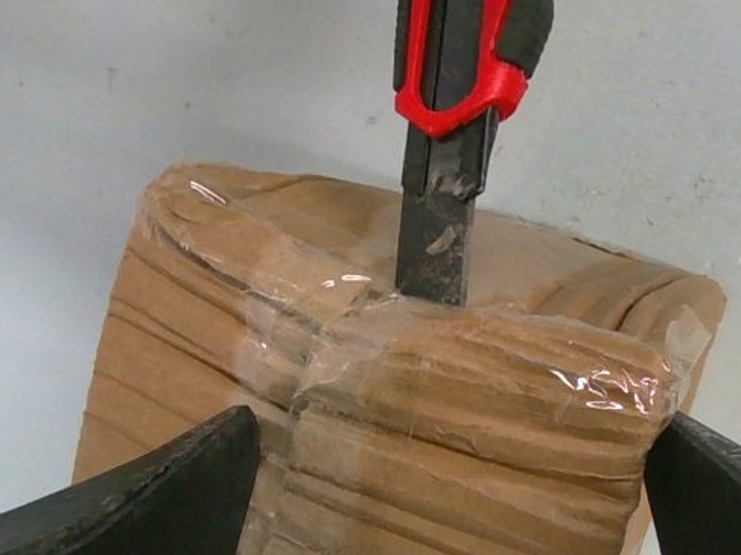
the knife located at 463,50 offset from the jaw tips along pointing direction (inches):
2
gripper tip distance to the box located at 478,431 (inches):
1
